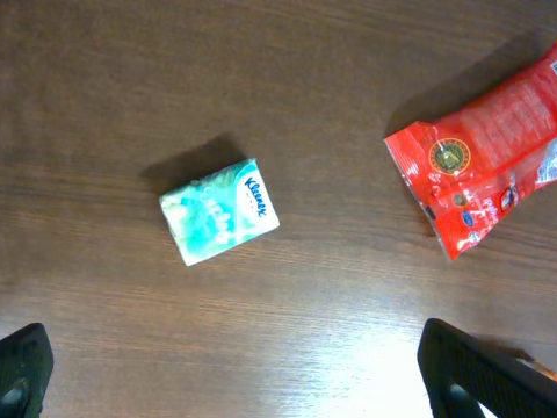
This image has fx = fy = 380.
Prompt: I want to know how far the green tissue pack is from the camera.
Response: 264 mm or so.

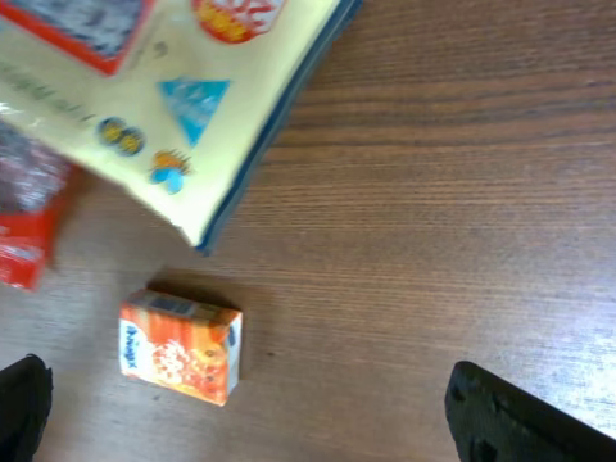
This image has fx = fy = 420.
Prompt: I want to know how far the orange box is from the camera.
Response: 242 mm or so.

